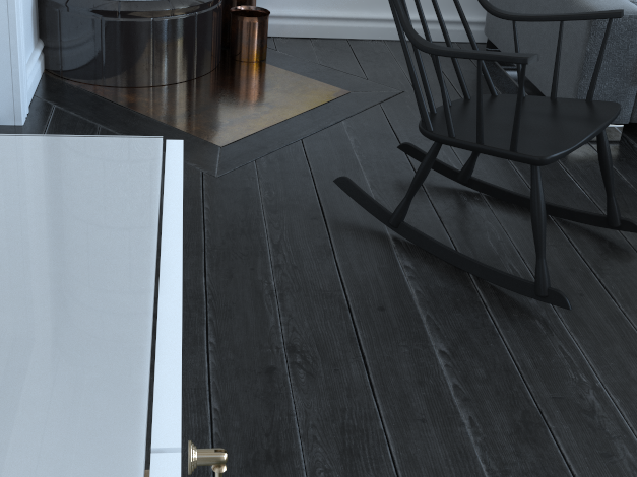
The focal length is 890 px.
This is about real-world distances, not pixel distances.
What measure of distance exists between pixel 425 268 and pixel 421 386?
0.48 m

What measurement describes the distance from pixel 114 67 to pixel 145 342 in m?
6.76

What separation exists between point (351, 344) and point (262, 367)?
222 millimetres

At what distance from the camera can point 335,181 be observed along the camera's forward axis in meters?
2.64

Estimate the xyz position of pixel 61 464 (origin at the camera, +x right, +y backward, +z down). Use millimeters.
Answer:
(-2550, -9137, 2219)

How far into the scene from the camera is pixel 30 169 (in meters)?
10.0

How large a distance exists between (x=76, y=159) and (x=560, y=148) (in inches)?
342

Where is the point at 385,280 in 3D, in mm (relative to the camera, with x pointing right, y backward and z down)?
(171, -2337, 105)

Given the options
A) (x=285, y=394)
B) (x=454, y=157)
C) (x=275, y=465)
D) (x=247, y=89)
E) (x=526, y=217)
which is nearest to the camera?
(x=275, y=465)

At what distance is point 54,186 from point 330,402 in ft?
28.6

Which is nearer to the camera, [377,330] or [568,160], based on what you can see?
[377,330]

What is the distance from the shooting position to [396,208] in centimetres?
251

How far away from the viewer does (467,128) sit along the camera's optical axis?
7.73 feet

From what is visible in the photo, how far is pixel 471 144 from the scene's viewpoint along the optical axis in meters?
2.24

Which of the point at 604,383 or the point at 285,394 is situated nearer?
the point at 285,394

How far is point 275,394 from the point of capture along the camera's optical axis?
1927mm

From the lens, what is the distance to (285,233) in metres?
2.50

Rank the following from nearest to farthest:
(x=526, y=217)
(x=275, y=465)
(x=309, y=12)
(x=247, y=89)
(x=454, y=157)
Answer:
1. (x=275, y=465)
2. (x=526, y=217)
3. (x=454, y=157)
4. (x=247, y=89)
5. (x=309, y=12)

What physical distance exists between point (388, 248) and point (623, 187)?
93 cm

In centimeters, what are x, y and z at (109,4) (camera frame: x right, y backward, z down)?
(-77, -318, -85)

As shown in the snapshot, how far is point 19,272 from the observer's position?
973 centimetres

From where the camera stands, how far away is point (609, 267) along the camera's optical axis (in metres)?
2.48

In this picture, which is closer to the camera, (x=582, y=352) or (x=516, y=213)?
(x=582, y=352)
